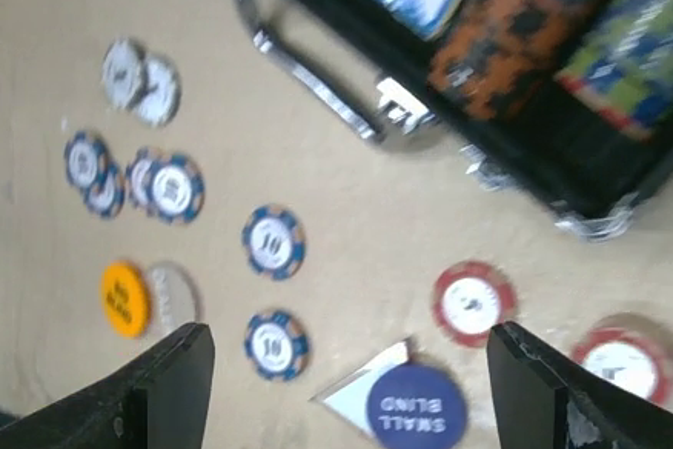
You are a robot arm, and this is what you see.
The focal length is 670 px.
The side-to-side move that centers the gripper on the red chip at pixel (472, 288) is 5cm right.
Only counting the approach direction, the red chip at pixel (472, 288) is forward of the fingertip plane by 10cm.
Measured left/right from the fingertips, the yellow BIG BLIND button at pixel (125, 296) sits 14cm left.
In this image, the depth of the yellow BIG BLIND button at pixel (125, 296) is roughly 42cm.
